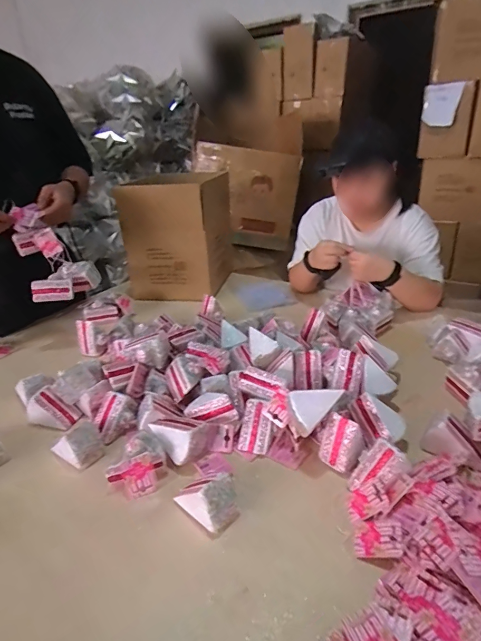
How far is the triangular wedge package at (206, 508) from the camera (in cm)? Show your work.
Endpoints: (231, 475), (190, 517)
Physical span ≈ 8.3 cm
Span in the image = √((231 - 190)² + (517 - 475)²) = 59 px
Focal length ≈ 390 px
Depth = focal length × physical span / span in the image = 390 × 8.3 / 59 = 54.9 cm
